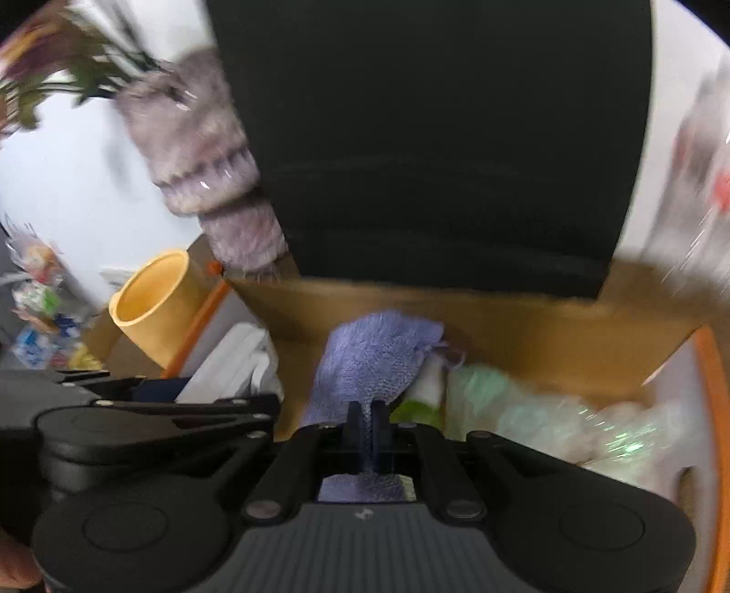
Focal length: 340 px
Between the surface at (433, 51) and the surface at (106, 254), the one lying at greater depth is the surface at (106, 254).
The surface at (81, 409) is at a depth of 4 in.
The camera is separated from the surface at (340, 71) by 6 in.
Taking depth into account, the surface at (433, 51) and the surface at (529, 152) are 3 in apart.
